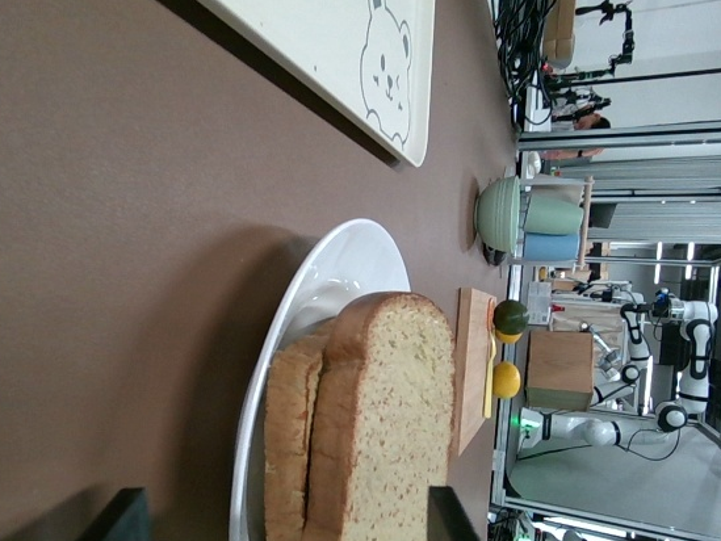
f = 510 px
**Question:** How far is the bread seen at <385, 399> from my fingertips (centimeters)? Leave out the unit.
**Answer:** 7.3

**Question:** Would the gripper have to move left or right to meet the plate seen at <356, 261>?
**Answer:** right

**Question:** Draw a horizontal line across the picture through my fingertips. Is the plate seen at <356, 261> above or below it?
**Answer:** above

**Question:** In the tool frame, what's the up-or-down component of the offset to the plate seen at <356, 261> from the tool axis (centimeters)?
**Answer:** up 7.7

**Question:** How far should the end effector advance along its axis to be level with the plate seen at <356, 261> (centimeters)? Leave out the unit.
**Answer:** 11.8

